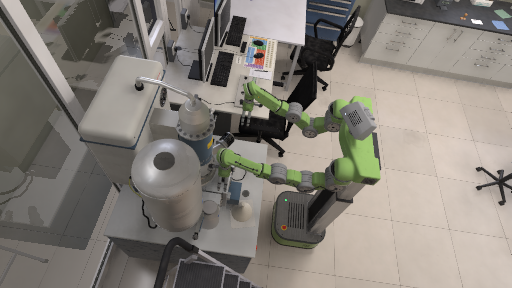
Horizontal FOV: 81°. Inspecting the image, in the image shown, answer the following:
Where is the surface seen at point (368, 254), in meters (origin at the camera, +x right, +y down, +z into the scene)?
(1.057, 1.038, 2.828)

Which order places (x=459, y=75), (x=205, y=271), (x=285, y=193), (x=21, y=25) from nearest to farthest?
(x=21, y=25), (x=205, y=271), (x=285, y=193), (x=459, y=75)

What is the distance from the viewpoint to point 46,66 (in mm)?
1381

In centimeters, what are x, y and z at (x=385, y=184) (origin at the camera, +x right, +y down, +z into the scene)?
(139.9, 43.8, 325.4)

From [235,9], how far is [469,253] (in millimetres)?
3479

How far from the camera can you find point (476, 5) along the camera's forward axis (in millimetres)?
3794

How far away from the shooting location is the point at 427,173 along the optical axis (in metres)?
3.394

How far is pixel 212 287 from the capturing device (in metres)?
1.725

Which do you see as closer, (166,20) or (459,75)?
(166,20)

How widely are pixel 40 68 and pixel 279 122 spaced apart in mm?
1960

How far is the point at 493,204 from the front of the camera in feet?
10.759

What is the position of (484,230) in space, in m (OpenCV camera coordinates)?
(2.353, 0.891, 3.101)

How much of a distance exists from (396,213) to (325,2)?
265.5 centimetres

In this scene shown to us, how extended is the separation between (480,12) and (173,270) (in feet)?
14.700

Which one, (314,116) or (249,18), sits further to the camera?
(314,116)

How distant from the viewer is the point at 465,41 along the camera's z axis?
3726 mm

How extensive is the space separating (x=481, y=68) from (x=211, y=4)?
384.7cm

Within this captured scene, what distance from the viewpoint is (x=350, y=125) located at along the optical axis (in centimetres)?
145.5

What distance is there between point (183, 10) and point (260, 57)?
0.879 metres

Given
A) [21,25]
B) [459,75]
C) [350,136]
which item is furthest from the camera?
[459,75]

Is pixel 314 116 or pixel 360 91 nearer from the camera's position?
pixel 314 116

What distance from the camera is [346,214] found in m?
3.017

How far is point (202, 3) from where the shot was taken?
4.456m
